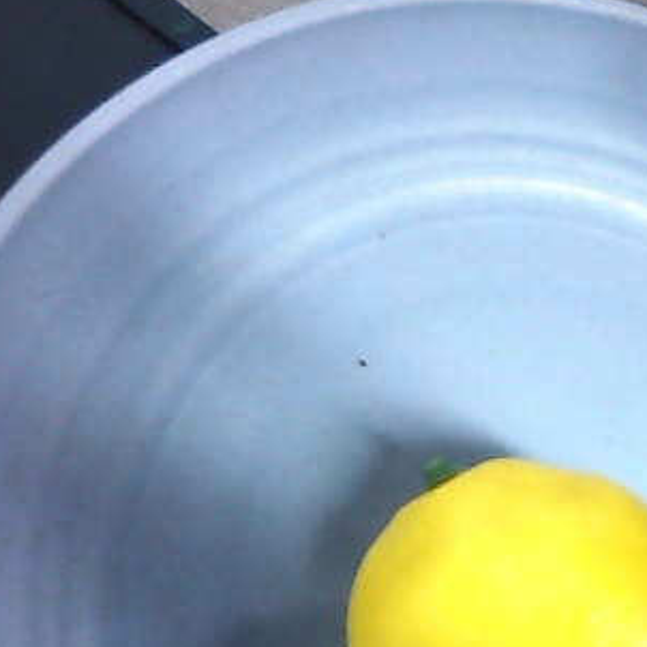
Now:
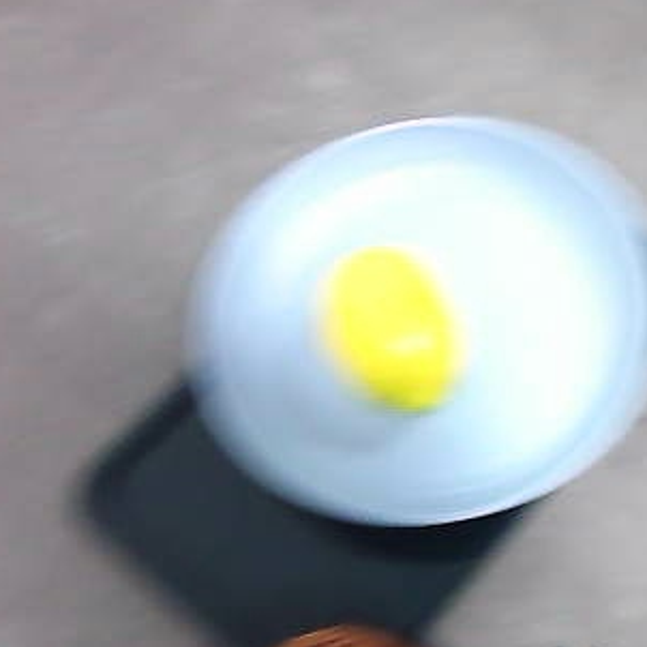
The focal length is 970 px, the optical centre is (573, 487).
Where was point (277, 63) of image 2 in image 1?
out of view
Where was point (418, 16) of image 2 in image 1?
out of view
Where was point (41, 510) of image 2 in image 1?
out of view
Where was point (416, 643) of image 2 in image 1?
out of view
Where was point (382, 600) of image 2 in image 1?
out of view
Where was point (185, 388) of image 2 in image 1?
out of view
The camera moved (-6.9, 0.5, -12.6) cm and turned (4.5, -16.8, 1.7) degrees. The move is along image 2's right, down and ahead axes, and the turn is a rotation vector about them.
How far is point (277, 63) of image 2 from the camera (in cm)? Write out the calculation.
Same point in image 1: out of view, so can't triangulate
Depth ≈ 53.3 cm
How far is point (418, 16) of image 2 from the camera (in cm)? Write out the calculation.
Same point in image 1: out of view, so can't triangulate
Depth ≈ 53.7 cm
